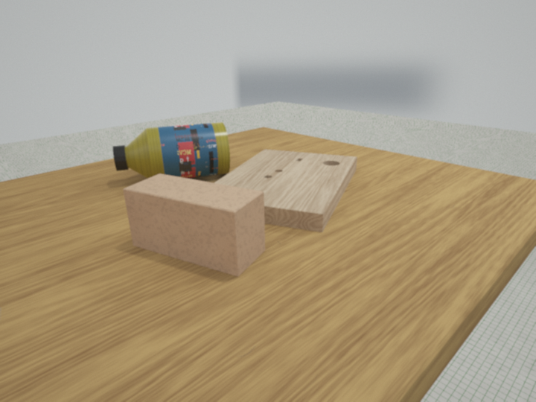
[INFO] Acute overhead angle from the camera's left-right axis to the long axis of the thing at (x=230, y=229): 27 deg
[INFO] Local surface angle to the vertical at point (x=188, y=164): 12 deg
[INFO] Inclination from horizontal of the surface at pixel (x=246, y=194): 0 deg
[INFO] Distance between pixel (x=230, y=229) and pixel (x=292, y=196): 11.9cm
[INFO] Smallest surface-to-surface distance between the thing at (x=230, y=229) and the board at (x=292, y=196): 3.7cm
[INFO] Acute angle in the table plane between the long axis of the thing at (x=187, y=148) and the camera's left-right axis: 18 deg
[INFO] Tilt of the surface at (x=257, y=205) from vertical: 0 deg
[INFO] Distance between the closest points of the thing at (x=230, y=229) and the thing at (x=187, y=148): 10.6cm
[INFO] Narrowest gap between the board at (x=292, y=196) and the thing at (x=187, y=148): 1.1cm
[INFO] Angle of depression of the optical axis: 23 deg
